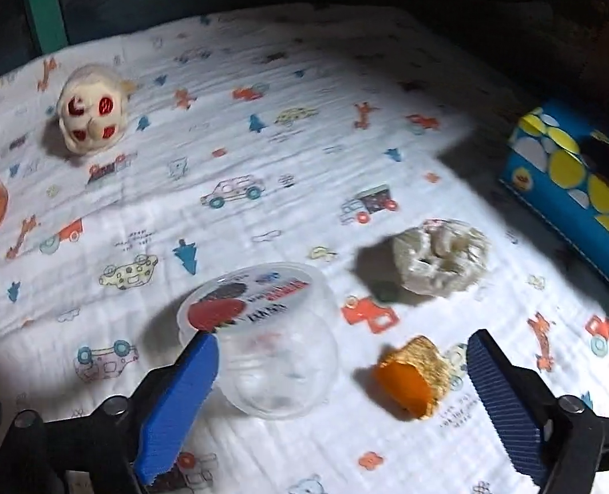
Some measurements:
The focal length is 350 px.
Q: Is the surface at (346, 463) or the surface at (241, 79) the nearer one?
A: the surface at (346, 463)
Q: What is the distance between the camera and the surface at (86, 337)? Answer in cm.
A: 21.7 cm
Q: In terms of distance to the camera, which is greater: the surface at (390, 83) or the surface at (395, 365)?
A: the surface at (390, 83)
Q: What is the distance between the camera and the surface at (602, 273)? Answer in cm.
A: 24.7 cm
Q: Depth to the surface at (484, 43), please. Answer in cm.
A: 50.5 cm
Q: The surface at (86, 337) from the surface at (395, 365), distance? Answer in cm.
A: 21.5 cm
